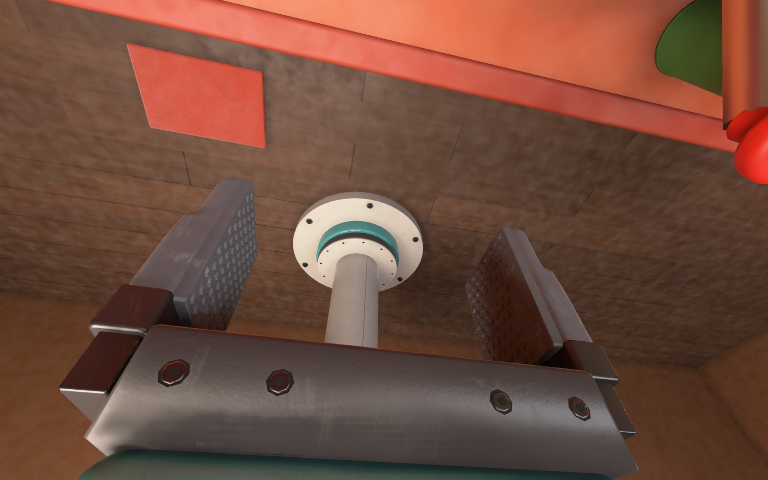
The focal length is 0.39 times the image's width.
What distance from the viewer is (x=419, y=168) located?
44.72 inches

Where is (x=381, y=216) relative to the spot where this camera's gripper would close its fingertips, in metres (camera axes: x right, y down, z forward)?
(-0.006, -0.090, 1.087)

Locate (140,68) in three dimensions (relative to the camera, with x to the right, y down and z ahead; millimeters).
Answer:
(-687, -484, 904)

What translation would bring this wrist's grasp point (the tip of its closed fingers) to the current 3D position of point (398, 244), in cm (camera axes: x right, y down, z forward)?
(6.3, 1.8, 118.3)

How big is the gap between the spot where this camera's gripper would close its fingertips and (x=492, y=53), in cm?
20.3

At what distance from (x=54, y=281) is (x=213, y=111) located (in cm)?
131.3

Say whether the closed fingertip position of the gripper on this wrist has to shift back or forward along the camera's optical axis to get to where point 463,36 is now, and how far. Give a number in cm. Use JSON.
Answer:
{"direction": "forward", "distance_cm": 10.7}

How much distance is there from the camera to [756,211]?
1268 mm

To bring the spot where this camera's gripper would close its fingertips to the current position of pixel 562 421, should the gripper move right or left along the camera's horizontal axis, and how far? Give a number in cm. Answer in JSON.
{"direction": "right", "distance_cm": 4.0}

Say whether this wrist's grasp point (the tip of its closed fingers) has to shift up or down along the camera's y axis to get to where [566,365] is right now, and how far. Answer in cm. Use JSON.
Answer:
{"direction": "down", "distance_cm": 3.3}

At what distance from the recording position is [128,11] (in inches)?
8.81

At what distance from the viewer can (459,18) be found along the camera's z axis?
9.08 inches

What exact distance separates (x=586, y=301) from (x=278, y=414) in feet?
6.331

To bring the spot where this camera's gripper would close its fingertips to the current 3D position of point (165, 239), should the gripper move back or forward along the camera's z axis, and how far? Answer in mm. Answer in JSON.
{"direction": "back", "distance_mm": 47}

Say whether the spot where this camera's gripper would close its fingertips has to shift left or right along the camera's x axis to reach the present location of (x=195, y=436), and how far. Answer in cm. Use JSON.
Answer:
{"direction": "left", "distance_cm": 2.5}

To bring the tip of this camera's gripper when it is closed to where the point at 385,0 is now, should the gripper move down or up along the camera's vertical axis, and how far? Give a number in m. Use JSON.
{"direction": "up", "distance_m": 0.167}

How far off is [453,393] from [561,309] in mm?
53

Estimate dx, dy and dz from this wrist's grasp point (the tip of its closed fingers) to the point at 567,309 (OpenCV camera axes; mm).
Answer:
(60, 21, -34)

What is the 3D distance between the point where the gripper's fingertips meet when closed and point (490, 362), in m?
0.072

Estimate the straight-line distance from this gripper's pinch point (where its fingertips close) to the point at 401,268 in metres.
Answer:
1.286
